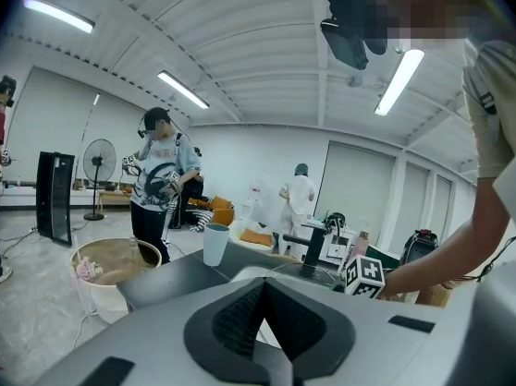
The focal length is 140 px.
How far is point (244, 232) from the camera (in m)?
2.605
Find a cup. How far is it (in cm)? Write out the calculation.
Position in the image: (216, 236)
Endpoints: (204, 244), (226, 246)
Apparent size = √((226 - 204)² + (246 - 244)²) = 22 px
Physical size ≈ 6.6 cm
Distance = focal length · physical size / apparent size = 140 · 6.6 / 22 = 42.0 cm
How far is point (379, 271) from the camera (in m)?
0.231
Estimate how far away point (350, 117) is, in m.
2.169
